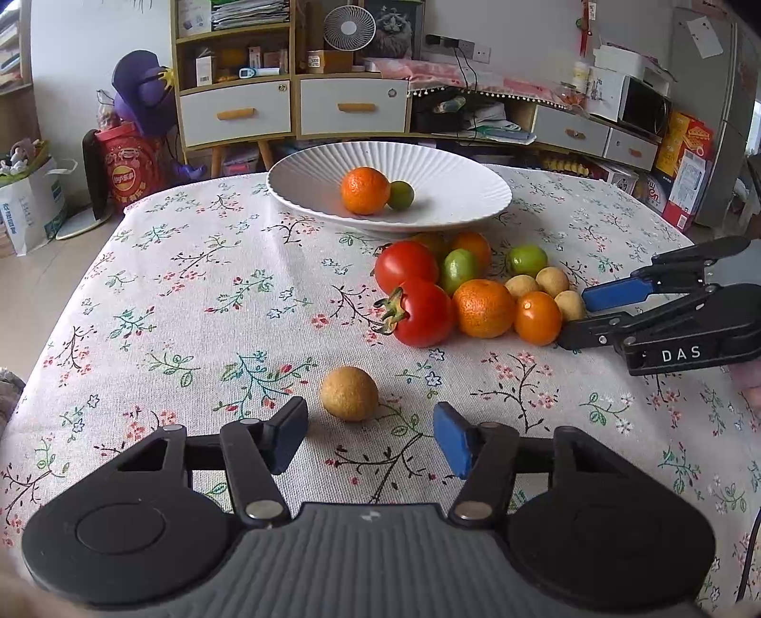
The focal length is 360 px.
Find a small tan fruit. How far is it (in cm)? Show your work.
Location: (347, 391)
Opposite edges: (319, 394), (377, 394)
Size in the image = 377 - 319 = 58 px
True size: about 2.5 cm
Distance = focal length * true size / size in the image = 360 * 2.5 / 58 = 15.5 cm
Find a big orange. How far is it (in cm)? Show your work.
Location: (484, 305)
Opposite edges: (483, 279), (483, 338)
Size in the image = 338 - 279 = 59 px
True size: about 3.3 cm
Distance = focal length * true size / size in the image = 360 * 3.3 / 59 = 20.1 cm
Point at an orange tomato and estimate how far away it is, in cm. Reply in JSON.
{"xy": [537, 324], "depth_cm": 18.1}
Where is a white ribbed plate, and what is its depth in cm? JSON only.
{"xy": [458, 191], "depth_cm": 30.2}
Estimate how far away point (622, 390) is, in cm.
16.9
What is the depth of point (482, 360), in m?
0.186
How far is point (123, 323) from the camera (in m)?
0.193
